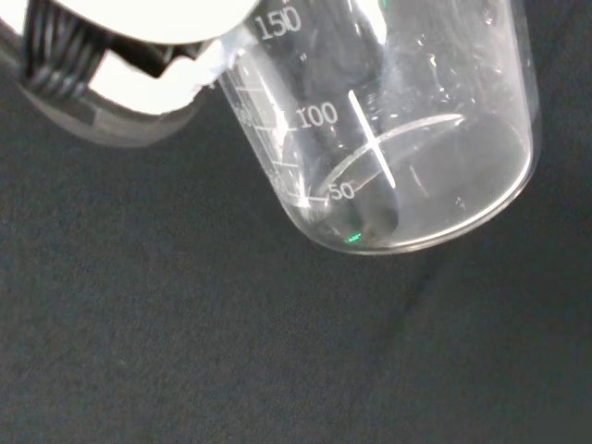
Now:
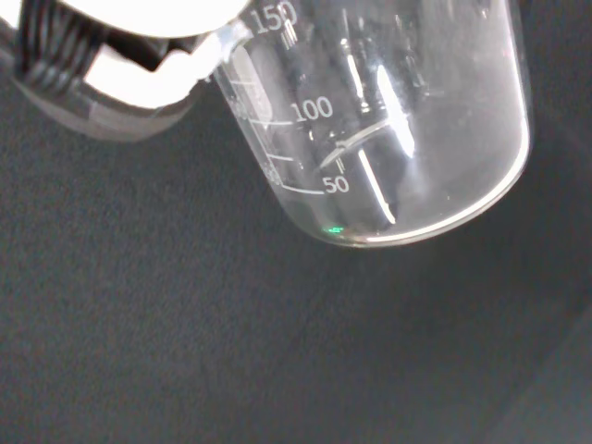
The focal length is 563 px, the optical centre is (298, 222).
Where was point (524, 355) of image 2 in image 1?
out of view
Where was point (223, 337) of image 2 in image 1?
[254, 424]
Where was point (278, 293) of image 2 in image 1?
[314, 371]
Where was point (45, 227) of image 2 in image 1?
[55, 299]
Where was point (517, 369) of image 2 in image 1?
out of view
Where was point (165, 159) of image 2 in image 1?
[177, 222]
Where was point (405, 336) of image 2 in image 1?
[473, 423]
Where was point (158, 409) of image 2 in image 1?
out of view
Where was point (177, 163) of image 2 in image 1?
[190, 226]
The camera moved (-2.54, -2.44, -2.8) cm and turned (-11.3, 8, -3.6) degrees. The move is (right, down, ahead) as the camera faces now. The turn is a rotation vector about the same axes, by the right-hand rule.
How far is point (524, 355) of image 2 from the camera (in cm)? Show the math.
Same point in image 1: out of view, so can't triangulate
Depth: about 44.4 cm
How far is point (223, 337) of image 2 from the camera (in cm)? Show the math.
Same point in image 1: (254, 424)
Lens distortion: small
Without the rotation = (254, 424) rotated by (11.3, -8, 3.6) degrees = (169, 303)
Parallax in x = 169 - 223 = -54 px
Pixels from centre = 169 - 298 = -129 px
Depth = (focal length * move right - pixels from centre * move ahead) / parallax = (563 * (-2.54) - (-129) * (-2.8)) / (-54) = (-1430.02 - 361.2) / (-54) = -1791.22 / (-54) = 33.2 cm
